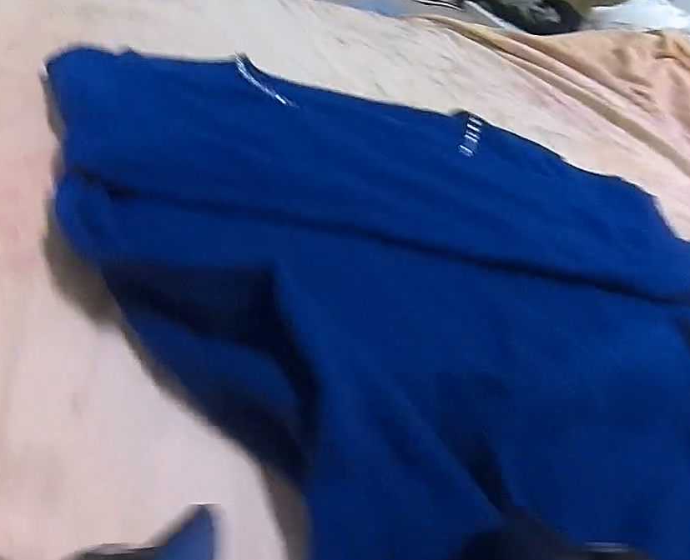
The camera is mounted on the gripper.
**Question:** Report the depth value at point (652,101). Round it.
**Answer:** 33 inches

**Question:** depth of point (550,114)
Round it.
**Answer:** 25 inches

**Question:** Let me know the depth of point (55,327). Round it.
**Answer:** 8 inches

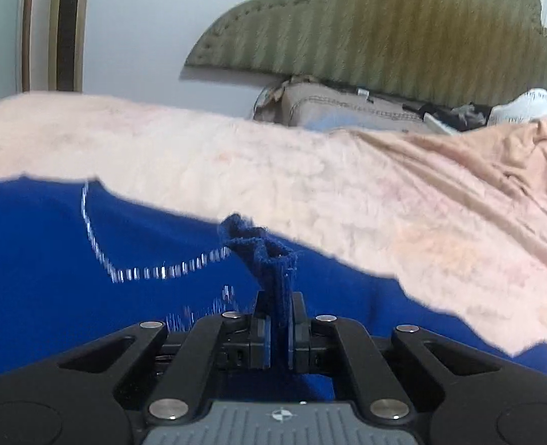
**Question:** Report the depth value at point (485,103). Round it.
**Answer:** 58 inches

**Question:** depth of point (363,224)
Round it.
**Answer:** 16 inches

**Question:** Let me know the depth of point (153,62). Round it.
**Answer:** 52 inches

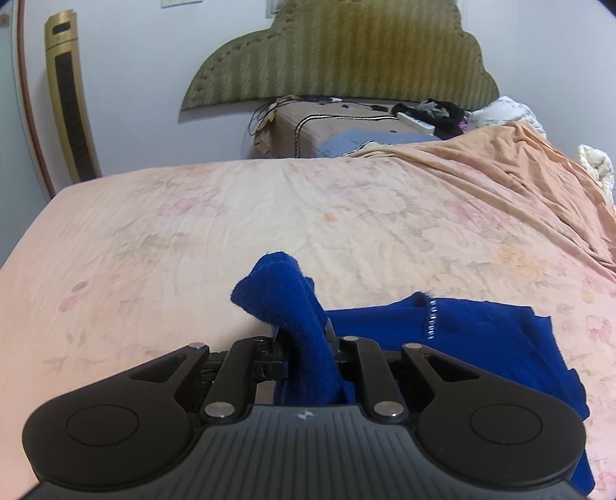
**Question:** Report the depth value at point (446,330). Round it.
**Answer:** 10 inches

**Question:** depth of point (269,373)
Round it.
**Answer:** 4 inches

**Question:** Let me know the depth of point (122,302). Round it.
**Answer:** 10 inches

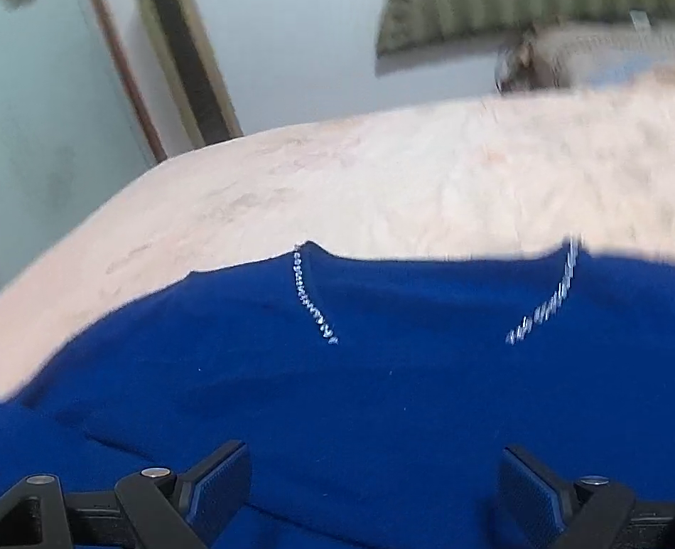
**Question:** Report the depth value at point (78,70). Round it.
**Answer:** 50 inches

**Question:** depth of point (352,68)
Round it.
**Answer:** 54 inches

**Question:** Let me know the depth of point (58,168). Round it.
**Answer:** 46 inches

